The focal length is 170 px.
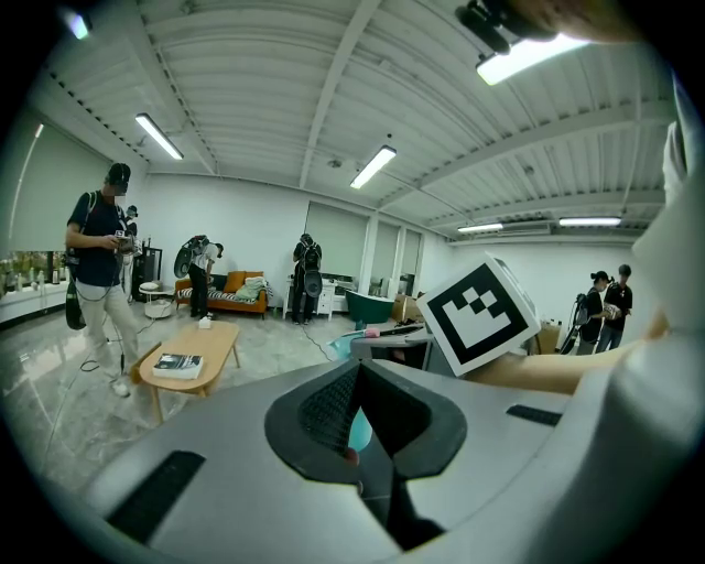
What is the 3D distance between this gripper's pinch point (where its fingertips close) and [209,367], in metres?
1.077

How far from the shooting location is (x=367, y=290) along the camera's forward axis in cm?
412.1

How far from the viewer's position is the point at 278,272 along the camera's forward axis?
129.63 inches

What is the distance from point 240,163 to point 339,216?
238.3 centimetres

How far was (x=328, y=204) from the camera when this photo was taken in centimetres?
356.8

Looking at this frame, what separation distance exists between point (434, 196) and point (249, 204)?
143.07 inches

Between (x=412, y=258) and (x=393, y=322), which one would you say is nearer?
(x=393, y=322)

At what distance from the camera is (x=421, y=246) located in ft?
15.288

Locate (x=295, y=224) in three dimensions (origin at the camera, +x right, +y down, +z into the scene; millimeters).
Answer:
(-1279, -1202, 3338)

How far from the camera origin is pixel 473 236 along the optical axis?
433.7 cm

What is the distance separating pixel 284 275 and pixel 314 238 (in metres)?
1.054

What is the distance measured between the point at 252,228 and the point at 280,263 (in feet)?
3.059

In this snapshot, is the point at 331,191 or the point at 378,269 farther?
the point at 378,269

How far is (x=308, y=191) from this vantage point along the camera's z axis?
3160mm

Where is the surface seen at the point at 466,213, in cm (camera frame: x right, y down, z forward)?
(254.4, -154.8, 326.4)

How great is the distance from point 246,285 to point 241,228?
1212 mm

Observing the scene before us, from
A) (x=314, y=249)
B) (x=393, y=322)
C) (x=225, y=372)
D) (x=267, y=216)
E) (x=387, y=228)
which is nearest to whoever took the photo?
(x=225, y=372)

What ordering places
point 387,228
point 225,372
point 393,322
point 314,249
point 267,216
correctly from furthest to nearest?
point 387,228 → point 393,322 → point 267,216 → point 314,249 → point 225,372

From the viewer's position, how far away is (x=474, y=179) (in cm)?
207.1

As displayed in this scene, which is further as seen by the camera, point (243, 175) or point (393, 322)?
point (393, 322)

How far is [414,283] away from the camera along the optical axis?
476.2cm

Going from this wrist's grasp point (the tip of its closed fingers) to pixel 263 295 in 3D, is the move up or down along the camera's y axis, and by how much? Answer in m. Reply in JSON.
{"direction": "down", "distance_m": 0.213}

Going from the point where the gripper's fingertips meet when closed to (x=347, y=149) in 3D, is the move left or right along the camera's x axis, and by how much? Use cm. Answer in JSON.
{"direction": "left", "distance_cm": 12.7}

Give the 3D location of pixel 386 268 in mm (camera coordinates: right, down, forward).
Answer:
(823, -330, 4452)

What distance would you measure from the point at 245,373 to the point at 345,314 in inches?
104.18

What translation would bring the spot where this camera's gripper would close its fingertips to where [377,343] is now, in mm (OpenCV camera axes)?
(15, 13, 58)

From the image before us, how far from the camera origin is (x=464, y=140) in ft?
4.635
